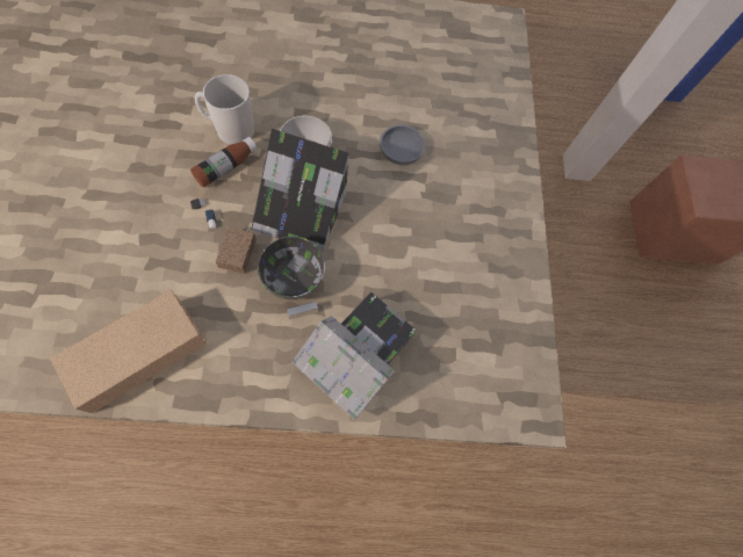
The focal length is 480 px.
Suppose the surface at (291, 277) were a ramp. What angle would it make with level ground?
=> 0°.
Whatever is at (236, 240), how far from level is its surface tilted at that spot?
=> 0°.
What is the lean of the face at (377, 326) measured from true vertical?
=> 90°.
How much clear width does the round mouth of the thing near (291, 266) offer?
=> 4.6 inches.
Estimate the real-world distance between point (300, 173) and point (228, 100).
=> 10.5 inches.
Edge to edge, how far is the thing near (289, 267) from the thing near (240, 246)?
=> 1.3 inches.
